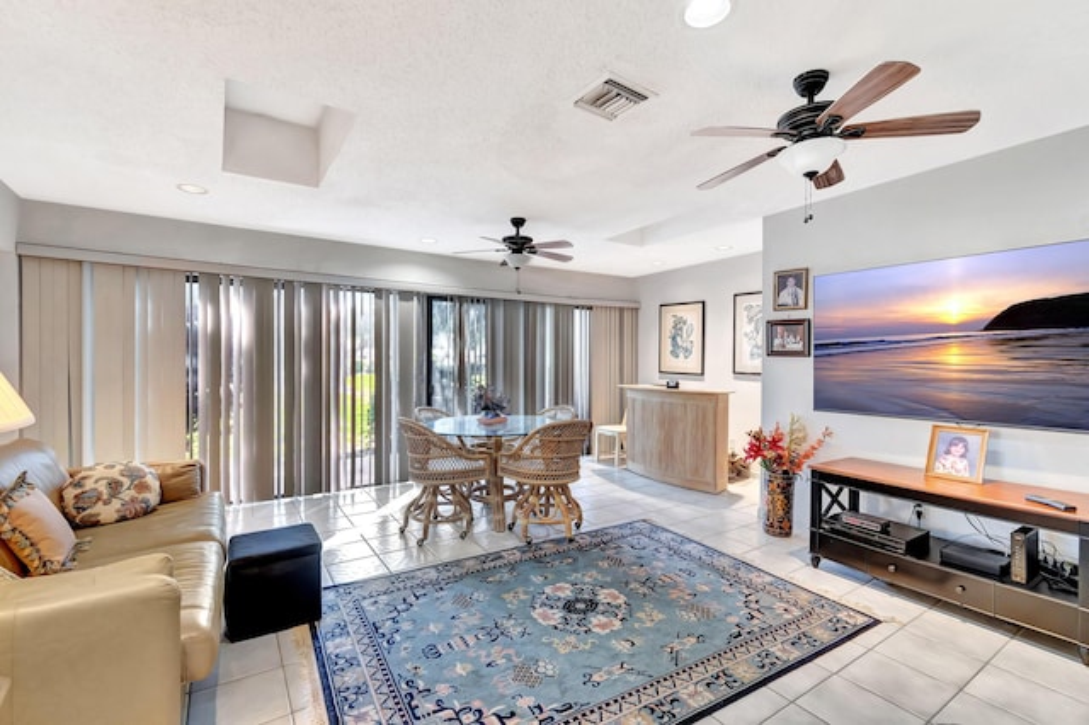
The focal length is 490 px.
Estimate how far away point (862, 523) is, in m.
2.947
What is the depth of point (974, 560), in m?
2.568
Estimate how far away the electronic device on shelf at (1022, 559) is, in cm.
238.9
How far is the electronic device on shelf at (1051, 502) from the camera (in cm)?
232.6
